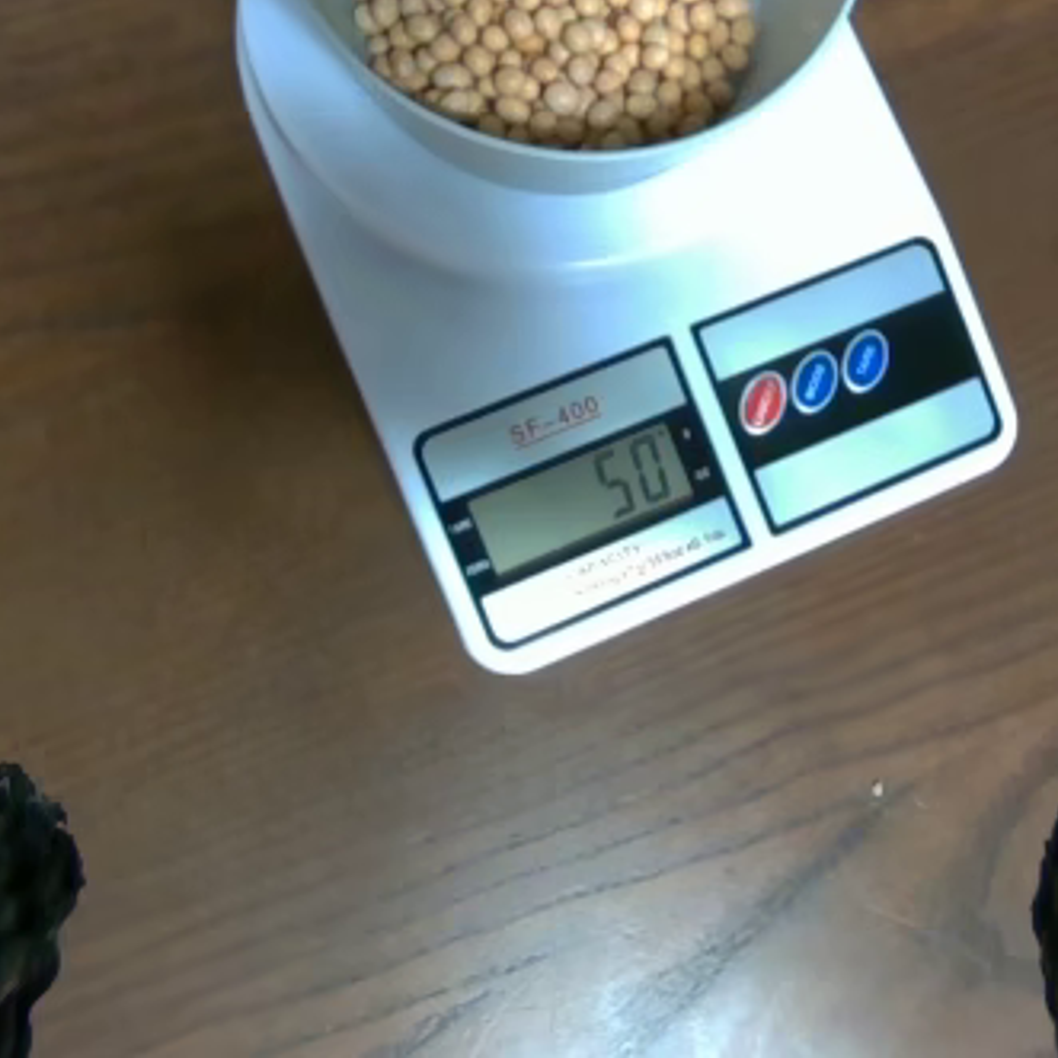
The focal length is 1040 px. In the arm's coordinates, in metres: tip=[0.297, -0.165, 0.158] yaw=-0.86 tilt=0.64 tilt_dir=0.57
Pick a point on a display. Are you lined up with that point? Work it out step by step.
Display: pixel (624, 481)
Going straight down, the gripper lands at: (493, 734)
Error right in the picture ≈ 0.029 m
Error up in the picture ≈ 0.062 m
Picture right, in the arm's axes = (cos(yaw), sin(yaw)) = (cos(-0.86), sin(-0.86)) = (0.652, -0.758)
Picture up, in the arm's axes = (-sin(yaw), cos(yaw)) = (0.758, 0.652)
Move = error right × picture right + error up × picture up = 0.029 × (0.652, -0.758) + 0.062 × (0.758, 0.652) = (0.066, 0.018) m
Target = tip + move = (0.297, -0.165) + (0.066, 0.018) = (0.363, -0.147) m
Distance to move = √(0.066² + 0.018²) = 0.068 m
Lined up (within 0.02 m)? 0.068 ≥ 0.02, so no
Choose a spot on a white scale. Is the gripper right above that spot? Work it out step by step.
White scale: pixel (660, 420)
Going straight down, the gripper lands at: (493, 734)
Error right in the picture ≈ 0.038 m
Error up in the picture ≈ 0.076 m
Picture right, in the arm's axes = (cos(yaw), sin(yaw)) = (cos(-0.86), sin(-0.86)) = (0.652, -0.758)
Picture up, in the arm's axes = (-sin(yaw), cos(yaw)) = (0.758, 0.652)
Move = error right × picture right + error up × picture up = 0.038 × (0.652, -0.758) + 0.076 × (0.758, 0.652) = (0.082, 0.021) m
Target = tip + move = (0.297, -0.165) + (0.082, 0.021) = (0.379, -0.144) m
Distance to move = √(0.082² + 0.021²) = 0.085 m
Lined up (within 0.02 m)? 0.085 ≥ 0.02, so no
